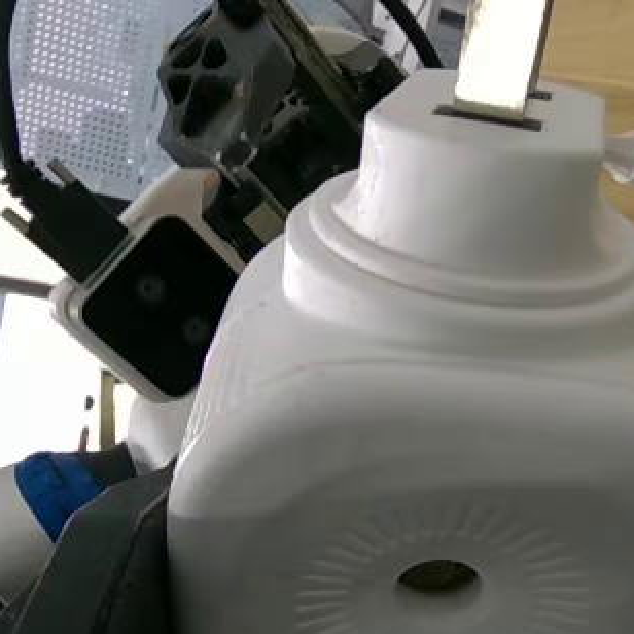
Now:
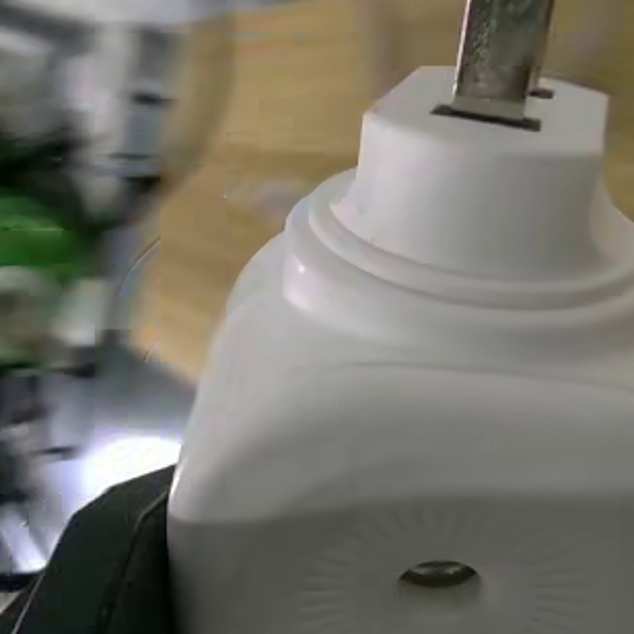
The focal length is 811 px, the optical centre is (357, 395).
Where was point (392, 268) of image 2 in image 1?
moved
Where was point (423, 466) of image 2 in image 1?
moved
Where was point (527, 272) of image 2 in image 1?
moved
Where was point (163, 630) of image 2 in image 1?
on the gripper
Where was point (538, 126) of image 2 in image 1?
on the gripper
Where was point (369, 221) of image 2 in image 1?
moved
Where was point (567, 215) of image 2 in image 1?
on the gripper
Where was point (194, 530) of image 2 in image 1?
on the gripper
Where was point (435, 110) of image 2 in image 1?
on the gripper
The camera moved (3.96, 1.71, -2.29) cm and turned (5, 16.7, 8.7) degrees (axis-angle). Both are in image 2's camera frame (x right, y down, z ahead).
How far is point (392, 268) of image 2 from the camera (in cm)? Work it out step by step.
Match in image 1: it moved, so can't triangulate
Estimated depth ≈ 7.1 cm
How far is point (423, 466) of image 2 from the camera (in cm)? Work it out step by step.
Match in image 1: it moved, so can't triangulate
Estimated depth ≈ 6.9 cm
